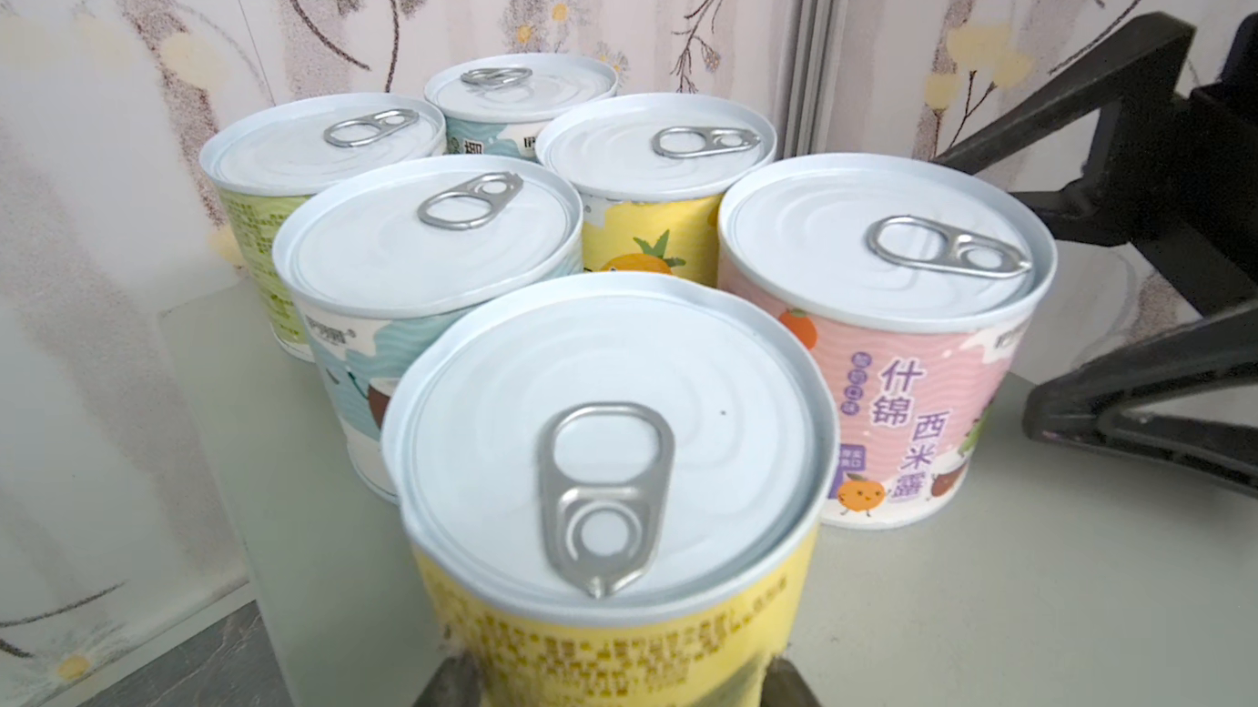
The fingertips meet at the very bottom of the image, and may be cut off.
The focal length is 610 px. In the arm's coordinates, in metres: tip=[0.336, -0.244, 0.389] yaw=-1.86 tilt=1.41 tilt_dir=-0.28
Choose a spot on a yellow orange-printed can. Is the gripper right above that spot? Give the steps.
Yellow orange-printed can: pixel (607, 466)
Spot straight below the gripper: (612, 685)
Error right in the image ≈ 0.000 m
Error up in the image ≈ 0.017 m
Image right, in the arm's axes = (cos(yaw), sin(yaw)) = (cos(-1.86), sin(-1.86)) = (-0.285, -0.958)
Image up, in the arm's axes = (-sin(yaw), cos(yaw)) = (0.958, -0.285)
Move = error right × image right + error up × image up = 0.000 × (-0.285, -0.958) + 0.017 × (0.958, -0.285) = (0.016, -0.005) m
New position = tip + move = (0.336, -0.244) + (0.016, -0.005) = (0.352, -0.249) m
Distance to move = √(0.016² + (-0.005)²) = 0.017 m
Lined up (within 0.02 m)? 0.017 < 0.02, so yes
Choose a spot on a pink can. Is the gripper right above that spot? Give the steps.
Pink can: pixel (892, 257)
Spot straight below the gripper: (612, 685)
Error right in the image ≈ 0.063 m
Error up in the image ≈ 0.073 m
Image right, in the arm's axes = (cos(yaw), sin(yaw)) = (cos(-1.86), sin(-1.86)) = (-0.285, -0.958)
Image up, in the arm's axes = (-sin(yaw), cos(yaw)) = (0.958, -0.285)
Move = error right × image right + error up × image up = 0.063 × (-0.285, -0.958) + 0.073 × (0.958, -0.285) = (0.052, -0.081) m
New position = tip + move = (0.336, -0.244) + (0.052, -0.081) = (0.388, -0.325) m
Distance to move = √(0.052² + (-0.081)²) = 0.096 m
Lined up (within 0.02 m)? 0.096 ≥ 0.02, so no
